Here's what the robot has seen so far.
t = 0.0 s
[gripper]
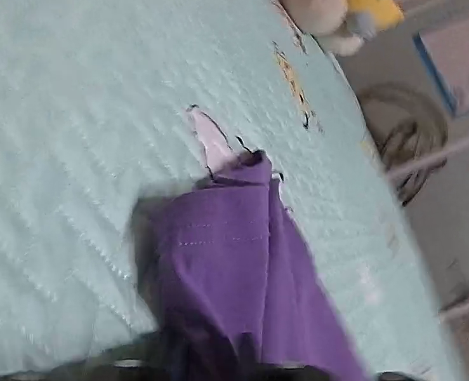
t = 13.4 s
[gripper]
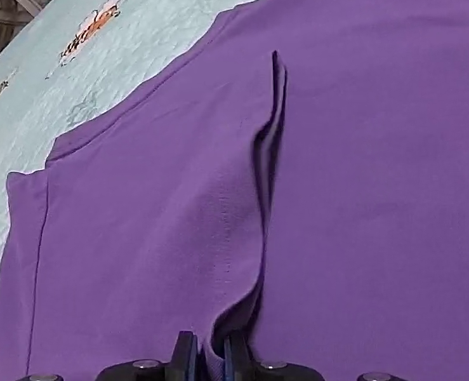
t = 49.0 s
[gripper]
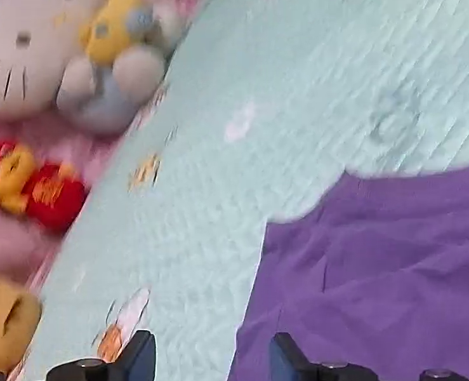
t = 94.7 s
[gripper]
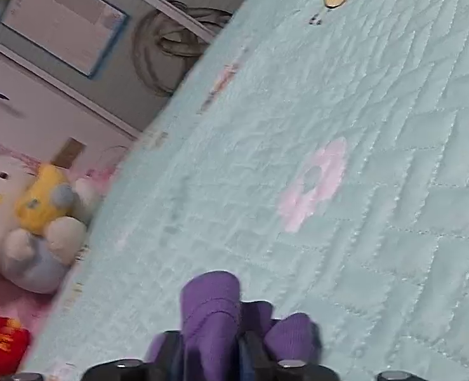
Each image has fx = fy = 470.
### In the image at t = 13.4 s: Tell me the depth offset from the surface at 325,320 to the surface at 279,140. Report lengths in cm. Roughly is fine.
About 7 centimetres.

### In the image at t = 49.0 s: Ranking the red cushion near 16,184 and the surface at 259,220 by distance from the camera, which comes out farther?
My answer is the red cushion near 16,184.

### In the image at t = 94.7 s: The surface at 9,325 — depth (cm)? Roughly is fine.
It's about 116 centimetres away.

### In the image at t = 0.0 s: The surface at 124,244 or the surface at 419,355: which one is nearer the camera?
Should be the surface at 124,244.

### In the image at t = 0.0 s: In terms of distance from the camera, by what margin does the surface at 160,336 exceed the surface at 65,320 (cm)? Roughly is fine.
Roughly 3 centimetres farther from the camera.

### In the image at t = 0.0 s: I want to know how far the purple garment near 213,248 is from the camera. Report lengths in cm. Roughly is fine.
About 18 centimetres from the camera.

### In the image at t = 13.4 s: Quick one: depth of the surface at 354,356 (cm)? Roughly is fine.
Roughly 13 centimetres.

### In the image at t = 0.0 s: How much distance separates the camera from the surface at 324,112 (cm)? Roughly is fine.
The depth is 69 centimetres.

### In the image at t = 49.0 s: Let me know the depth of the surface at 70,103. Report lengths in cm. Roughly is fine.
It's about 111 centimetres away.

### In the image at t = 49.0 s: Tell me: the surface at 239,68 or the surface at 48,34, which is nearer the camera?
Closer: the surface at 239,68

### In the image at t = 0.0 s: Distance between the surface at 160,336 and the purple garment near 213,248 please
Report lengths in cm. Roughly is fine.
I get 4 centimetres.

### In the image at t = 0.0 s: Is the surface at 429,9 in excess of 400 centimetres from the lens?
No

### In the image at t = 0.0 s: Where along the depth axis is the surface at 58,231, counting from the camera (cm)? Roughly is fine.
Around 14 centimetres.

